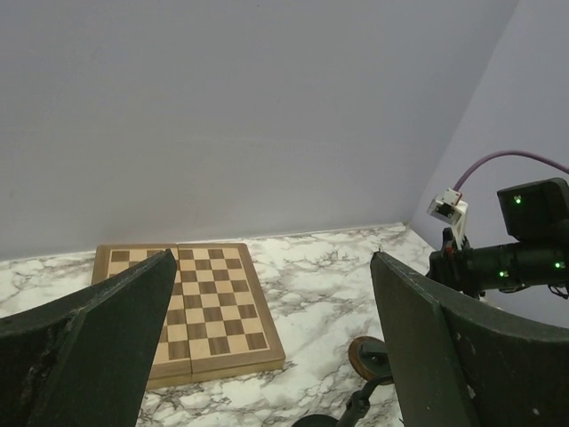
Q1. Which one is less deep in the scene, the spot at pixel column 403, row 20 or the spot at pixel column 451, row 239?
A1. The spot at pixel column 451, row 239.

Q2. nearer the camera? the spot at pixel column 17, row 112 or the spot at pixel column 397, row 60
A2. The spot at pixel column 17, row 112.

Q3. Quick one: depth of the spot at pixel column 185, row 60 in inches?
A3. ~22 inches.

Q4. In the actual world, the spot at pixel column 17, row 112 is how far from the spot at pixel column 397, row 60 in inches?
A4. ~27 inches.

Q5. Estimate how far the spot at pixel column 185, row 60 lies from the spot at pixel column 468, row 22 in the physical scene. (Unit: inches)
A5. ~25 inches.

